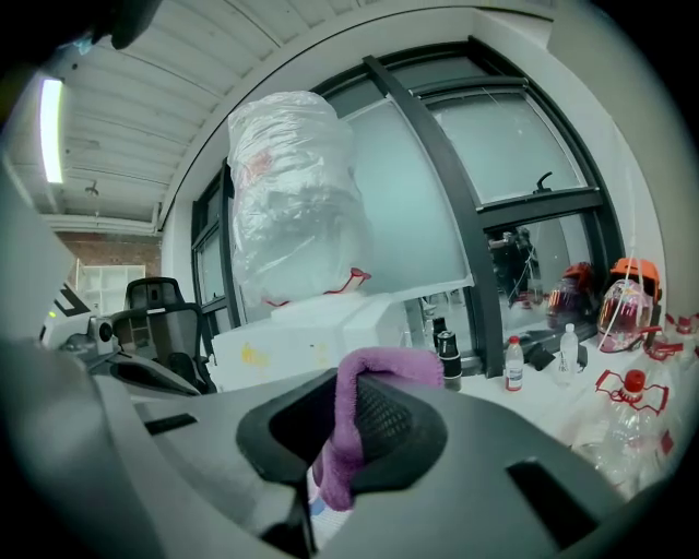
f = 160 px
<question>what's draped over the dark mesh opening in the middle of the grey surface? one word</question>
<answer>cloth</answer>
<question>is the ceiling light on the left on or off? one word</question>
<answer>on</answer>
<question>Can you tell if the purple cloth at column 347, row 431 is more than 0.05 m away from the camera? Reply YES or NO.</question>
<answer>YES</answer>
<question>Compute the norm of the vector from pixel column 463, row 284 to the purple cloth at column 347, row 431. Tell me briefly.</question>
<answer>Straight line: 0.756 m.</answer>
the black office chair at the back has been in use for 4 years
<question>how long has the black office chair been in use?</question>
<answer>4 years</answer>
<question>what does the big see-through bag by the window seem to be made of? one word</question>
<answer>plastic</answer>
